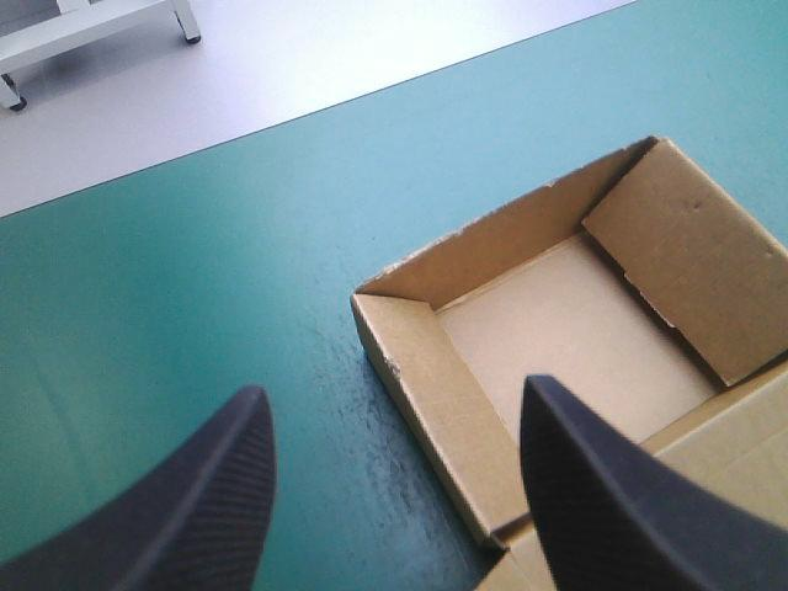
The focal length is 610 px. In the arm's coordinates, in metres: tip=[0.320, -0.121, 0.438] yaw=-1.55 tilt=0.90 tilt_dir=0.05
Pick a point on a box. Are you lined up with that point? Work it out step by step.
Box: pixel (554, 320)
Where the gripper would land if it went straight down: (418, 573)
Offset right in the image ≈ 0.129 m
Offset up in the image ≈ 0.191 m
Image right, in the arm's axes = (cos(yaw), sin(yaw)) = (cos(-1.55), sin(-1.55)) = (0.021, -1.000)
Image up, in the arm's axes = (-sin(yaw), cos(yaw)) = (1.000, 0.021)
Move = offset right × image right + offset up × image up = 0.129 × (0.021, -1.000) + 0.191 × (1.000, 0.021) = (0.194, -0.125) m
New position = tip + move = (0.320, -0.121) + (0.194, -0.125) = (0.514, -0.246) m
Length of the move = √(0.194² + (-0.125)²) = 0.231 m
Lined up (within 0.02 m)? 0.231 ≥ 0.02, so no
